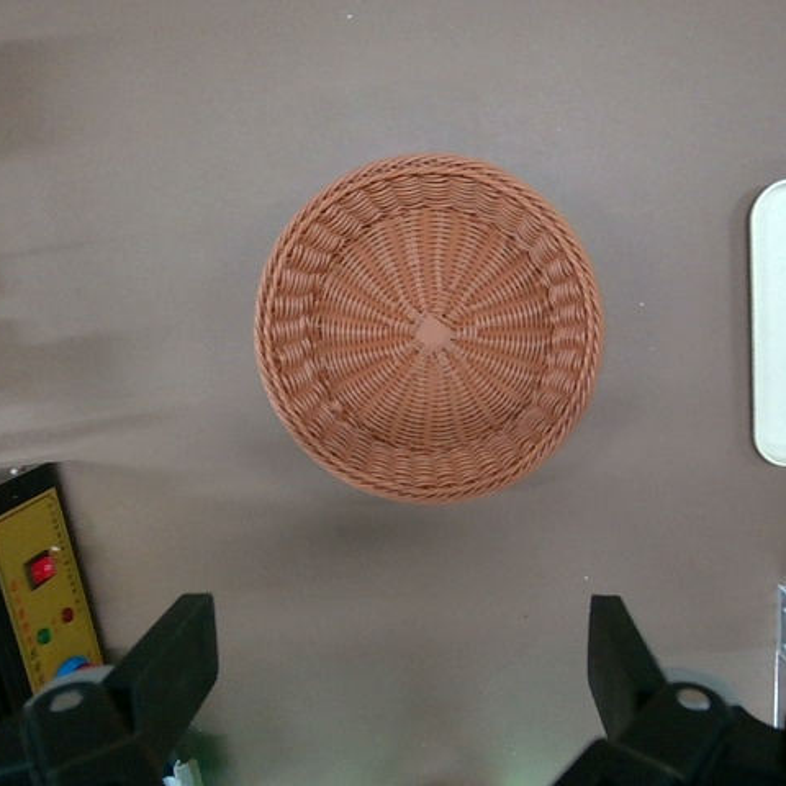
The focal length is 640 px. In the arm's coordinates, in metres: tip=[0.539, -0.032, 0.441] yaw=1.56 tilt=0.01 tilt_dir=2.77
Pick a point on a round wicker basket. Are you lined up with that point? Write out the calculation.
Round wicker basket: at (429, 320)
Where the gripper would land: (437, 384)
Gap right in the image ≈ -0.006 m
Gap up in the image ≈ 0.060 m
Image right, in the arm's axes = (cos(yaw), sin(yaw)) = (cos(1.56), sin(1.56)) = (0.011, 1.000)
Image up, in the arm's axes = (-sin(yaw), cos(yaw)) = (-1.000, 0.011)
Move = gap right · image right + gap up · image up = -0.006 · (0.011, 1.000) + 0.060 · (-1.000, 0.011) = (-0.060, -0.005) m
New position = tip + move = (0.539, -0.032) + (-0.060, -0.005) = (0.479, -0.037) m
Distance to move = √((-0.060)² + (-0.005)²) = 0.060 m
Lined up (within 0.02 m)? 0.060 ≥ 0.02, so no
